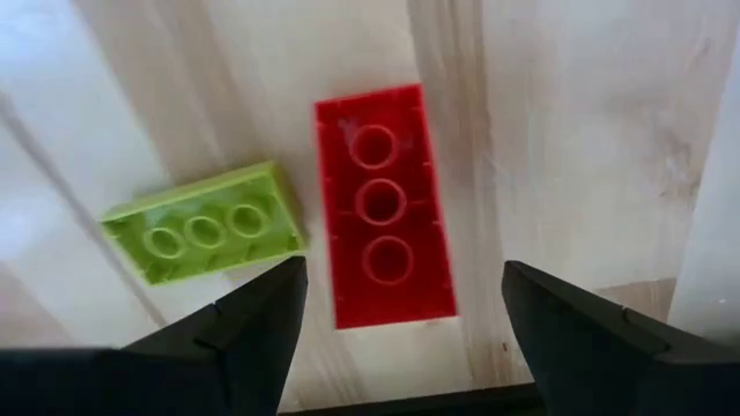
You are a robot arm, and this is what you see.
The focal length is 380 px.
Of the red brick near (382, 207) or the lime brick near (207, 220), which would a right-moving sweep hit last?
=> The red brick
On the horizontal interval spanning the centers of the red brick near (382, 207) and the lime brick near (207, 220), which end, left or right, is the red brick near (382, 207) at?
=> Right
